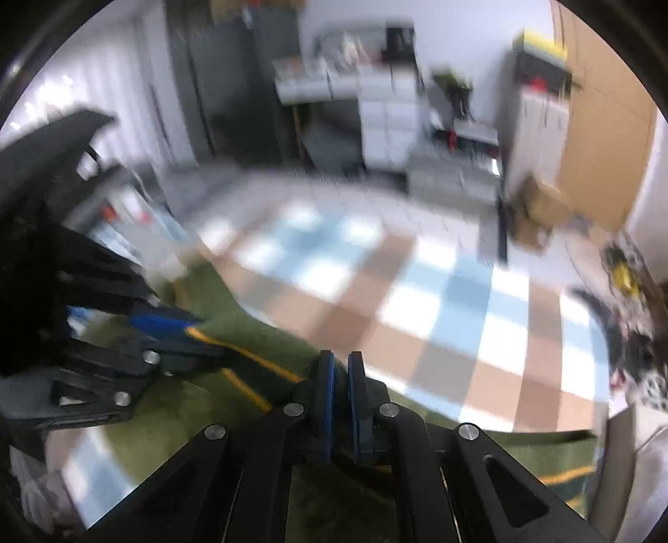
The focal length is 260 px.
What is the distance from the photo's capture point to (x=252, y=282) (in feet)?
1.120

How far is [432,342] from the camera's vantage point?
26.2 centimetres

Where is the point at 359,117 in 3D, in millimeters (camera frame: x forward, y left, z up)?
(1274, -103, 987)

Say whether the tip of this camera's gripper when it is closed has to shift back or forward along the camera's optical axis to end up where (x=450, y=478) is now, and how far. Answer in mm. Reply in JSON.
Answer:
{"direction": "back", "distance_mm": 72}

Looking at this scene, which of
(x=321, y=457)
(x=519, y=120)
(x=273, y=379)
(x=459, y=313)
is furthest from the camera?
(x=519, y=120)

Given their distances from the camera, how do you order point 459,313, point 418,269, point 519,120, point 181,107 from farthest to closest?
point 181,107, point 519,120, point 418,269, point 459,313

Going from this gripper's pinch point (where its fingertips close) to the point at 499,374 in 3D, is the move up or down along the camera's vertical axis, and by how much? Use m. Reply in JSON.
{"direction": "down", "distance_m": 0.055}

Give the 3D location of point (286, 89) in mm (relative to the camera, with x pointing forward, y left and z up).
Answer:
(1238, 346, 1237)

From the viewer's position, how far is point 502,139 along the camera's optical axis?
111.6cm

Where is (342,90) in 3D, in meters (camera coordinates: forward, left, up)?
(1.142, -0.003, 1.099)

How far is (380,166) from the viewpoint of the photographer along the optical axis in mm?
1409

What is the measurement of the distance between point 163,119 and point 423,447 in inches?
124.43

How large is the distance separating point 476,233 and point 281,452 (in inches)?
48.43

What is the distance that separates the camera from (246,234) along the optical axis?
42.2 cm

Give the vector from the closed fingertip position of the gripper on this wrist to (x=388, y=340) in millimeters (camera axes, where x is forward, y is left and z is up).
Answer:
(141, -49, -21)

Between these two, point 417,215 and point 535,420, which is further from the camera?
point 417,215

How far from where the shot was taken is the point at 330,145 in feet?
4.885

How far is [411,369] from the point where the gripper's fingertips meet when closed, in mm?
141

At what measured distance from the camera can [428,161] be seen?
1.041 m

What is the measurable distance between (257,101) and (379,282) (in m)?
1.797

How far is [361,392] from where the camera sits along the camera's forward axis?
0.303 ft

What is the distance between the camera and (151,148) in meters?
1.986

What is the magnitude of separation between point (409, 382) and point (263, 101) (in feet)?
6.195

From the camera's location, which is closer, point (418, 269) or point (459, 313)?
point (459, 313)

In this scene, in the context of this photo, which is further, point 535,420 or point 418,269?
point 418,269

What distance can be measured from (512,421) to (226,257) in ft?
1.449

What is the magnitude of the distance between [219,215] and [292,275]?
1311mm
